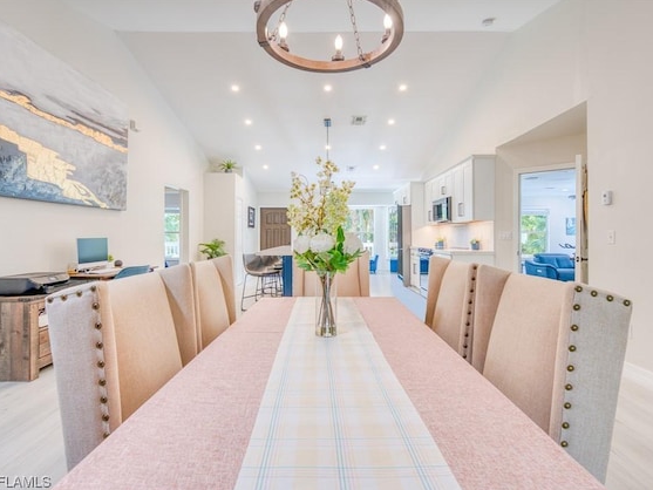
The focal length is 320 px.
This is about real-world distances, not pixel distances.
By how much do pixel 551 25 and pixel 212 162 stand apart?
629cm

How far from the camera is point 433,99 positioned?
4.99m

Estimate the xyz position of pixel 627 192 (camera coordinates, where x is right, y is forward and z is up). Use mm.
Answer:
(2411, 2426, 417)

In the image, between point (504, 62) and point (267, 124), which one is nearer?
point (504, 62)

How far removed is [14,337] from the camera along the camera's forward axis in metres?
2.60

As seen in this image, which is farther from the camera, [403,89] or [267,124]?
[267,124]

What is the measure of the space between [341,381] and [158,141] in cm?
531

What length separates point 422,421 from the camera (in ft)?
2.40

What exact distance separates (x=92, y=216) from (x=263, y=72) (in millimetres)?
2837

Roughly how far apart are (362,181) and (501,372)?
778 centimetres

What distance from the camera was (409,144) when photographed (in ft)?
20.6

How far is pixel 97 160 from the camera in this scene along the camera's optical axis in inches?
146

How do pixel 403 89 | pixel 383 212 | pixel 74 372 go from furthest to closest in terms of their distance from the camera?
pixel 383 212
pixel 403 89
pixel 74 372

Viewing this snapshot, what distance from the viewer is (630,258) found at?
7.91 ft

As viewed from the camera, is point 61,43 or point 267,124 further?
point 267,124

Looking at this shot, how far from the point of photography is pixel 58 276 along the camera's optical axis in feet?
9.44

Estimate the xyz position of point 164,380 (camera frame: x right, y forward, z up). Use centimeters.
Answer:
(-62, 128, -53)

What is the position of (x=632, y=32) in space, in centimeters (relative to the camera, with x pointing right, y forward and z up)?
(235, 232, 163)

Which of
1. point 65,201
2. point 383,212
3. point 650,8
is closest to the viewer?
point 650,8

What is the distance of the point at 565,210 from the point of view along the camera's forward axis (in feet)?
29.0

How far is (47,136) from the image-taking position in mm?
3066

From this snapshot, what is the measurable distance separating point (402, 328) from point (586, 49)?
320 cm

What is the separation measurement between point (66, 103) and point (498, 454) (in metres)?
4.30
